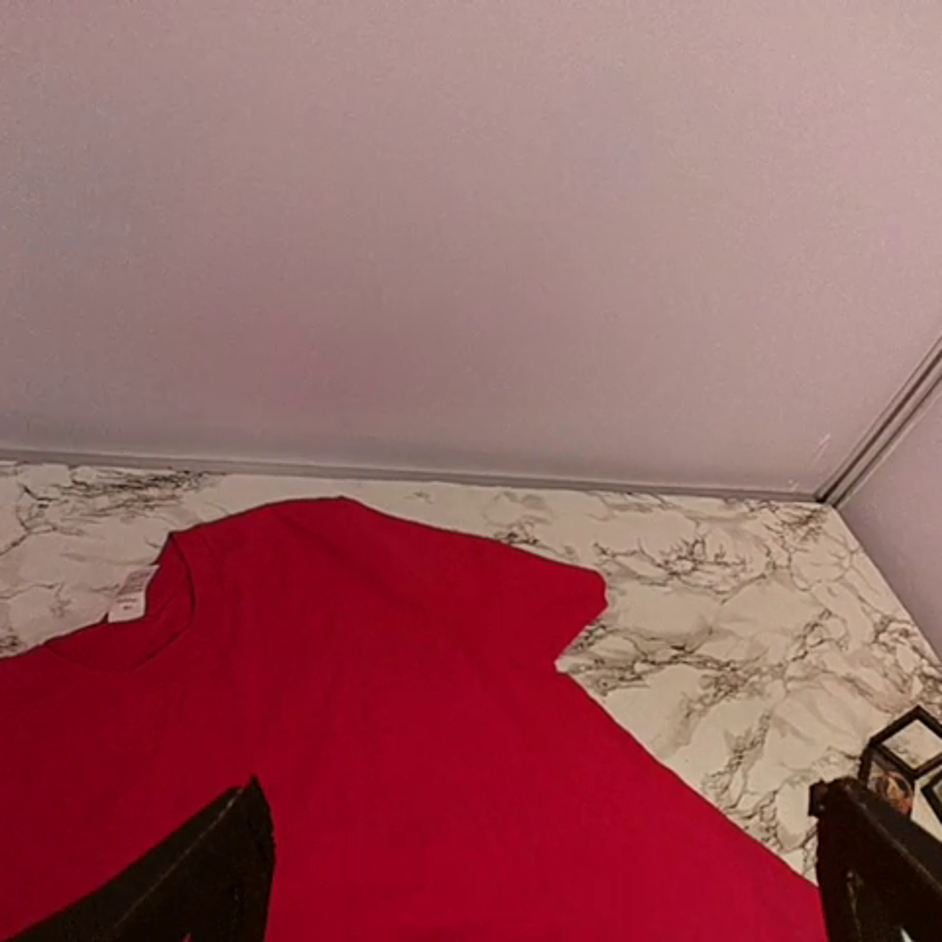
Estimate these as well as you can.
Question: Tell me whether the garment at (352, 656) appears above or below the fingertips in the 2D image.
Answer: The garment at (352, 656) appears above the fingertips in the 2D image.

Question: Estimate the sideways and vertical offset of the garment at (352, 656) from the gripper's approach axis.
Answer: Shift 0.125 metres to the left and 0.192 metres down.

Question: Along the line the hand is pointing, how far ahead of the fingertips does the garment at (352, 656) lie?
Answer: Looks like 0.272 metres.

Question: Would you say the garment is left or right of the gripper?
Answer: Confirmed: left.

